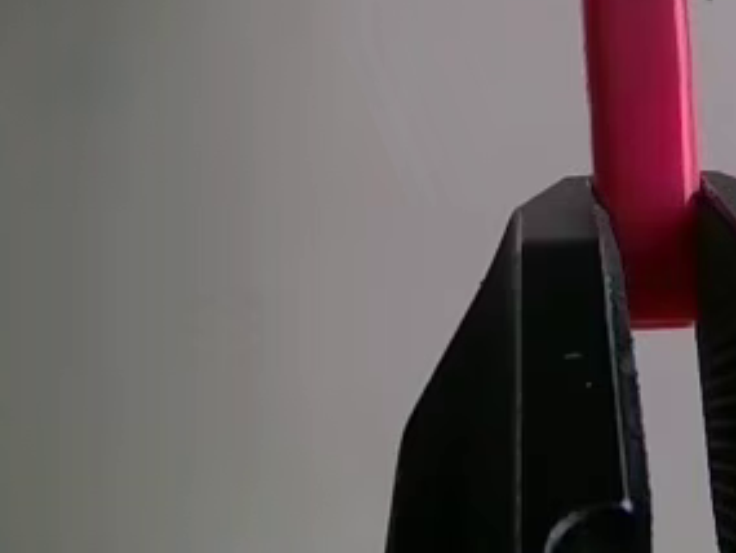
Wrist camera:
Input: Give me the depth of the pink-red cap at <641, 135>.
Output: The camera is 9.3 centimeters from the pink-red cap at <641, 135>.
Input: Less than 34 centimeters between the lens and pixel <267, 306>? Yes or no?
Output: yes
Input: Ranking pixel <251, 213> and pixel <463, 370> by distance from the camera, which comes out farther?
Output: Pixel <251, 213>.
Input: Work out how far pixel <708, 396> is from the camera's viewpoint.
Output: 8.5 centimeters or so.
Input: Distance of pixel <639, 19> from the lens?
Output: Somewhere near 9.3 centimeters.
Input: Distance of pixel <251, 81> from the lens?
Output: Roughly 16.1 centimeters from the viewpoint.
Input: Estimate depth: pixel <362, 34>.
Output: I'd say 16.5 centimeters.
